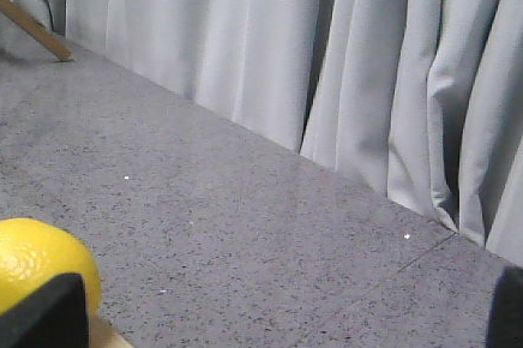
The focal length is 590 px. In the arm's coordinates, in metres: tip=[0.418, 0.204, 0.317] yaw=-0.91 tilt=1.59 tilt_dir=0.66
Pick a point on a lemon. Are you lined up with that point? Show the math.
Lemon: at (24, 265)
Where the gripper would land if it went straight down: below the image
Error right in the image ≈ -0.123 m
Error up in the image ≈ 0.161 m
Image right, in the arm's axes = (cos(yaw), sin(yaw)) = (cos(-0.91), sin(-0.91)) = (0.614, -0.790)
Image up, in the arm's axes = (-sin(yaw), cos(yaw)) = (0.790, 0.614)
Move = error right × image right + error up × image up = -0.123 × (0.614, -0.790) + 0.161 × (0.790, 0.614) = (0.052, 0.196) m
Goal = tip + move = (0.418, 0.204) + (0.052, 0.196) = (0.470, 0.400) m
Distance to move = √(0.052² + 0.196²) = 0.203 m
Lined up (within 0.02 m)? 0.203 ≥ 0.02, so no
